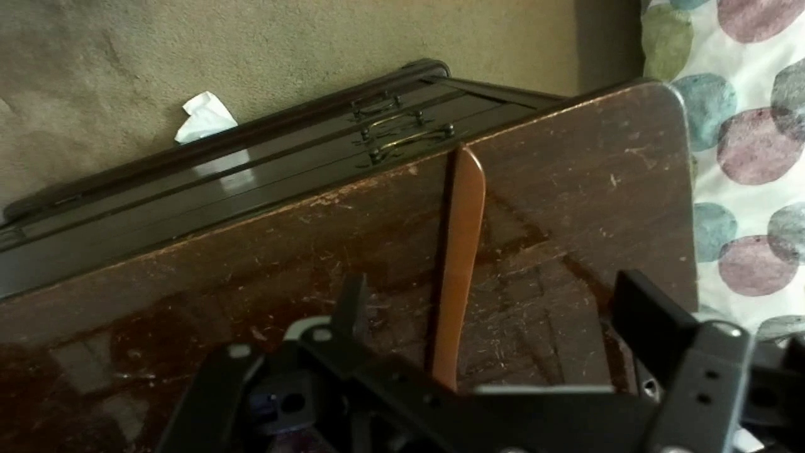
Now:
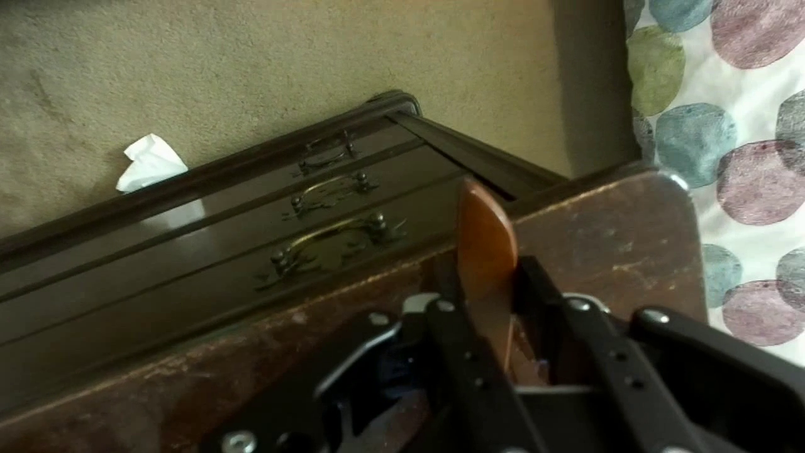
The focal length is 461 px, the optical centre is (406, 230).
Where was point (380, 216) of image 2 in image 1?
[451, 126]
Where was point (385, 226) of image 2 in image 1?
[453, 133]
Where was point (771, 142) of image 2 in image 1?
[766, 109]
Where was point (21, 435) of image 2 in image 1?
[232, 240]
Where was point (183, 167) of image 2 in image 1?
[233, 123]
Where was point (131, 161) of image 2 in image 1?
[188, 115]
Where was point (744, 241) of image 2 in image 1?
[740, 199]
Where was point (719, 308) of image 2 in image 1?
[716, 261]
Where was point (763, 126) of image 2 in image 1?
[760, 95]
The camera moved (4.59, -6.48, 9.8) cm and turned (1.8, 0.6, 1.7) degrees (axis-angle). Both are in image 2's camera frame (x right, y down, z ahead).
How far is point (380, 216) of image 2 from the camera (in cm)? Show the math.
In image 1: (451, 126)
Lens distortion: small
Without the rotation = (451, 126) rotated by (-1.8, -0.6, -1.7) degrees = (443, 140)
Shift in y = 140 - 216 = -76 px
Pixels from centre = 140 - 230 = -90 px
Depth = (focal length * move down - pixels from centre * move ahead) / shift = (461 * (-6.48) - (-90) * 9.8) / (-76) = (-2987.28 - (-882)) / (-76) = -2105.28 / (-76) = 27.7 cm
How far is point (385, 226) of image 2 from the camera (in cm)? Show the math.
In image 1: (453, 133)
Lens distortion: small
Without the rotation = (453, 133) rotated by (-1.8, -0.6, -1.7) degrees = (445, 147)
Shift in y = 147 - 226 = -79 px
Pixels from centre = 147 - 230 = -83 px
Depth = (focal length * move down - pixels from centre * move ahead) / shift = (461 * (-6.48) - (-83) * 9.8) / (-79) = (-2987.28 - (-813.4)) / (-79) = -2173.88 / (-79) = 27.5 cm
